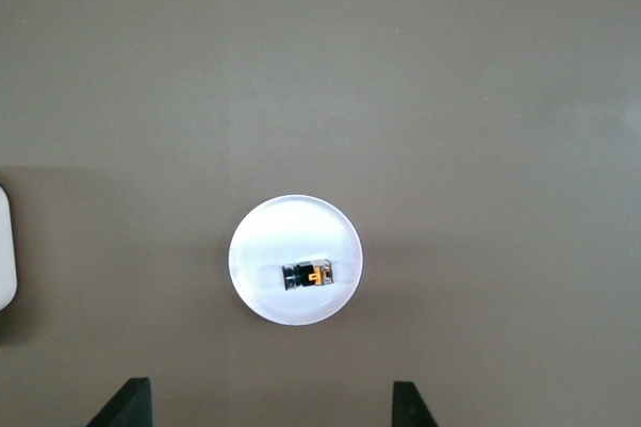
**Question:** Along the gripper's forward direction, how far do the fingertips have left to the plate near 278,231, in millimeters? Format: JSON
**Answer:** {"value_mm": 423}

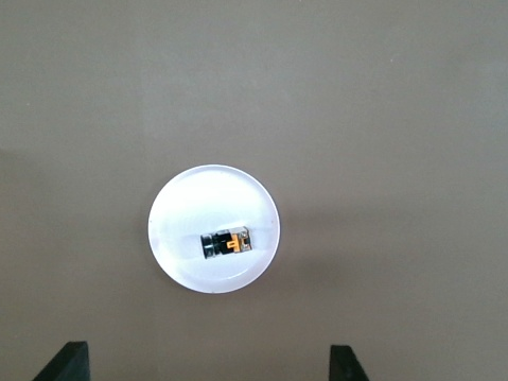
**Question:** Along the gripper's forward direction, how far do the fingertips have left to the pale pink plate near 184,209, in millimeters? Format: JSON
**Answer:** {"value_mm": 430}

